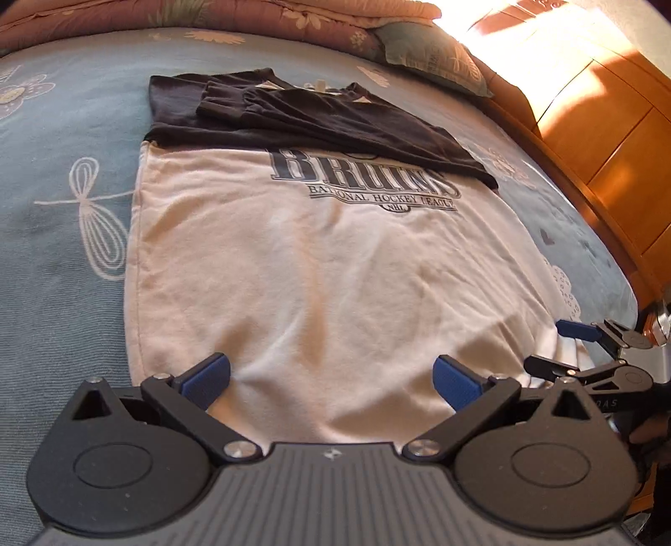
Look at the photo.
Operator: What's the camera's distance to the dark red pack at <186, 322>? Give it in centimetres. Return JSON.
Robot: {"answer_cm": null}
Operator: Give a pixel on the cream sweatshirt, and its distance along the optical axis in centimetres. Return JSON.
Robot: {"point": [319, 273], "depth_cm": 20.7}
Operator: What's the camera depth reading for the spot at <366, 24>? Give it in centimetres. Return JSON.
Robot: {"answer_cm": 74.1}
